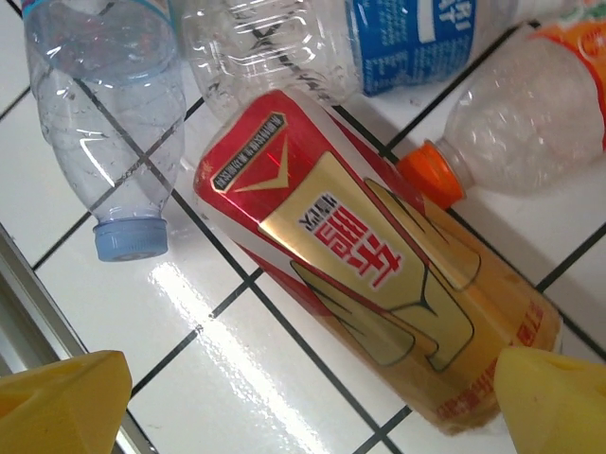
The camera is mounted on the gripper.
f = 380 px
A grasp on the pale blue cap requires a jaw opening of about 2.0 centimeters.
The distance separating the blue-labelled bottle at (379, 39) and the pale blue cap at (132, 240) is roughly 13.6 centimeters.
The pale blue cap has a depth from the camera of 16.9 centimeters.
